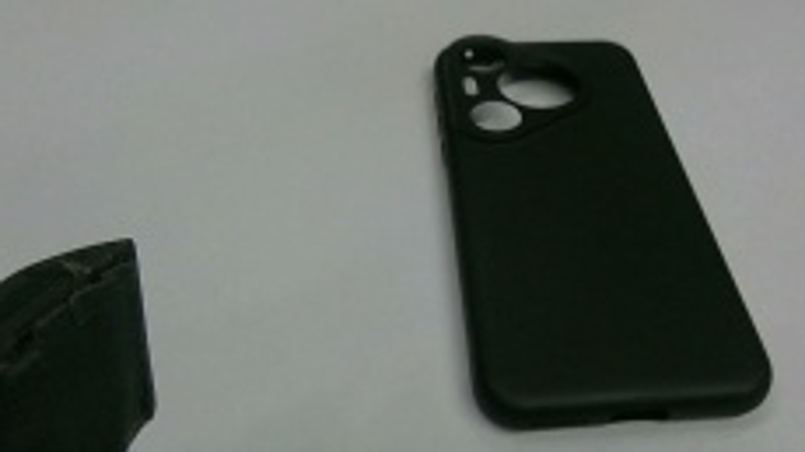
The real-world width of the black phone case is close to 3.0 inches.
